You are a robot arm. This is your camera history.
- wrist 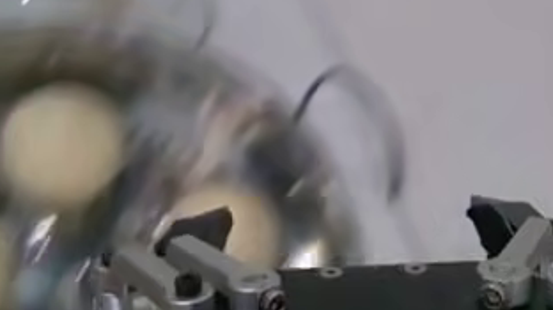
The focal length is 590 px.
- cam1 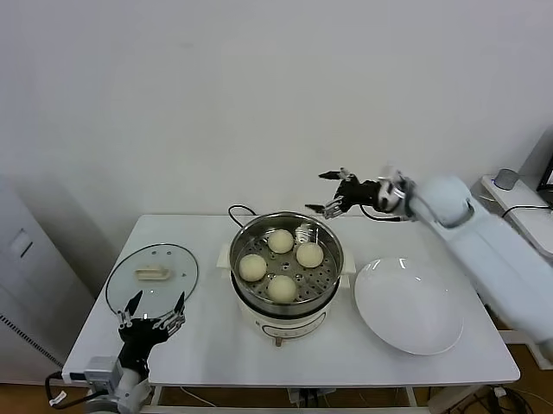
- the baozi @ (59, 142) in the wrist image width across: 7.6 cm
